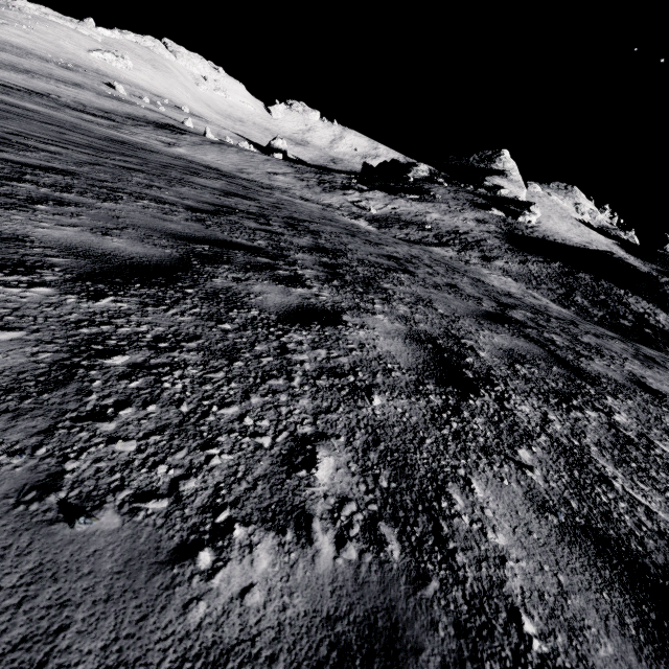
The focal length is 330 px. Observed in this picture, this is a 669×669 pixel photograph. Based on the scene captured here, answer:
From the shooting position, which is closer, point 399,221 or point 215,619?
point 215,619

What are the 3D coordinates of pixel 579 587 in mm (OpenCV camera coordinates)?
(696, 720, 950)

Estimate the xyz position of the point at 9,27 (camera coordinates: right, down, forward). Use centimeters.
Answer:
(-6562, -6202, 6762)

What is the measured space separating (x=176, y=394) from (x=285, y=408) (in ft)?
1.30

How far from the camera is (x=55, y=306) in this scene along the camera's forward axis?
4.76 feet

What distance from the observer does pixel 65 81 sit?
4169 centimetres

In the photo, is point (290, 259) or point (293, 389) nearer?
point (293, 389)

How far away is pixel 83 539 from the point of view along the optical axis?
67 centimetres

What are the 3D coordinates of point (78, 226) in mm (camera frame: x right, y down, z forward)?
(-2012, -852, 2633)

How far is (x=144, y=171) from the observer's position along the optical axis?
8.51m

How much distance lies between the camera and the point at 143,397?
111 cm

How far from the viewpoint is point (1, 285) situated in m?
1.46

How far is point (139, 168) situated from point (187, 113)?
84773 millimetres

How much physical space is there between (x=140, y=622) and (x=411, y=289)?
494 cm

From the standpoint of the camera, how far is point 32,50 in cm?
6056

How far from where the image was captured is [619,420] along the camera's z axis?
2.48 m

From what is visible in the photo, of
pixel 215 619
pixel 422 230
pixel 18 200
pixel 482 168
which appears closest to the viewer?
pixel 215 619

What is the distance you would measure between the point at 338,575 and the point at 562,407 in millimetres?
2252

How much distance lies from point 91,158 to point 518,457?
9.80m

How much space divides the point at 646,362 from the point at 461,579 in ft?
24.7

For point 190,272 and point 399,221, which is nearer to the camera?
point 190,272

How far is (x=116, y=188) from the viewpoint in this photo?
16.4 ft

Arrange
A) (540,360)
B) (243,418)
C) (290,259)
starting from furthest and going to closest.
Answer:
(290,259)
(540,360)
(243,418)
